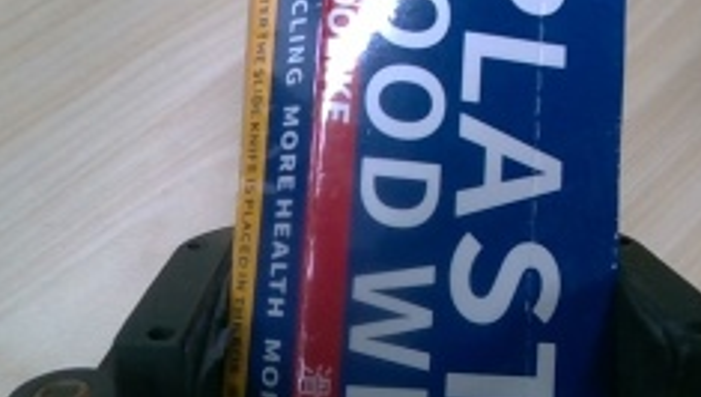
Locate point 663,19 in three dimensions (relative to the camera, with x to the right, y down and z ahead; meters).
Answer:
(0.151, -0.086, 0.320)

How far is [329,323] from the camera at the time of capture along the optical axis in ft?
0.236

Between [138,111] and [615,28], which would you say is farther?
[138,111]

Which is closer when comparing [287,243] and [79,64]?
[287,243]

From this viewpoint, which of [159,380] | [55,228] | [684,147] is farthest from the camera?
[684,147]

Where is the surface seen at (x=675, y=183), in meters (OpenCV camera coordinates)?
(0.151, -0.007, 0.303)

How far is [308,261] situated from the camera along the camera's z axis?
0.073 metres

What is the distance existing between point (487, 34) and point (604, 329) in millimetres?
38

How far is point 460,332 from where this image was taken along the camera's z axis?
0.073 metres

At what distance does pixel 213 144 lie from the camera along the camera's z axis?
264 mm

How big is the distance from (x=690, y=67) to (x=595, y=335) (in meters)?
0.287

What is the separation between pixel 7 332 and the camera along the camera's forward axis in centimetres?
23.5

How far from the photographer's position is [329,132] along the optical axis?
0.074 m

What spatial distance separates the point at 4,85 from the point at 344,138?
0.742ft

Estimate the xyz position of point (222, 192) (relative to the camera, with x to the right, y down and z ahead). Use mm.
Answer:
(-52, -2, 261)

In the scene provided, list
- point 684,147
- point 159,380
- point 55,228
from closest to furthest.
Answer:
point 159,380 < point 55,228 < point 684,147

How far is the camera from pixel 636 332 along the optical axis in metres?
0.072

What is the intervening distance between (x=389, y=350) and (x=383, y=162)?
21 millimetres

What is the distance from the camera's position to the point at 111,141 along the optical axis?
25.6 cm

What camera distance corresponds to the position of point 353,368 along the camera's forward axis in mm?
72

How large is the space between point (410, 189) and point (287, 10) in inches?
1.02
